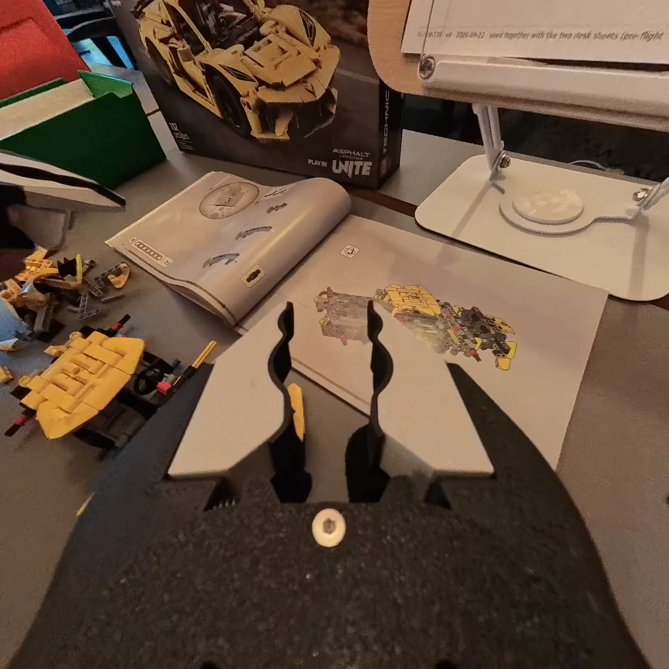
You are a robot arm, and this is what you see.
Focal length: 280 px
Can you tell how far the green bin at (83, 145) is from the camera? Round it. Say it as you would aloud.
sixteen inches
In this picture, how far from the camera is pixel (656, 533)? Round it. Say it as you would aloud.
six inches
I'd like the distance from the camera to pixel (27, 483). Round it. Say it as you would aloud.
eight inches
Need to know the nearer one: pixel (526, 240) or pixel (574, 528).
pixel (574, 528)
